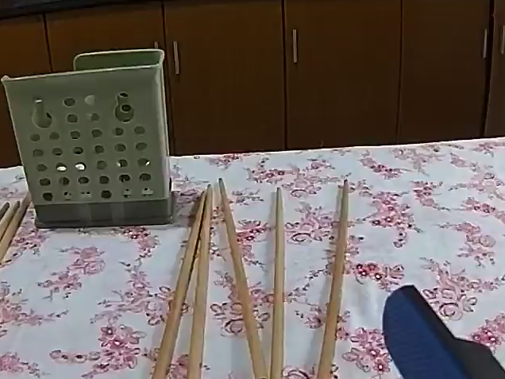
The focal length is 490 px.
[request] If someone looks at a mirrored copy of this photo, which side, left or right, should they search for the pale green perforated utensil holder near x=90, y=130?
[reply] right
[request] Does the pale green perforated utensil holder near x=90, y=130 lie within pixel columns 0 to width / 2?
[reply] yes
